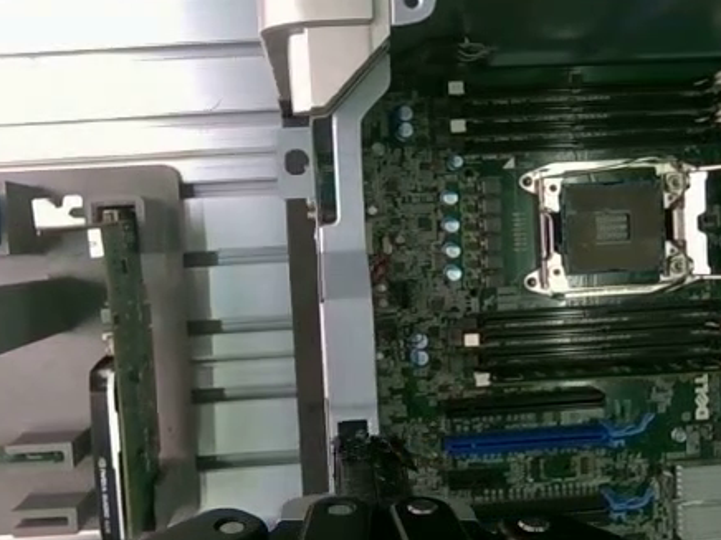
Query: What's the spatial distance between the spot at <149, 241> and the spot at <22, 382>?
A: 11.9 cm B: 5.4 cm
Result: A: 11.9 cm
Query: The spot at <22, 382> is how far from the camera?
A: 36.5 cm B: 17.3 cm
Result: A: 36.5 cm
Query: What's the depth to the spot at <543, 30>?
A: 29.5 cm B: 51.1 cm C: 17.1 cm
Result: A: 29.5 cm
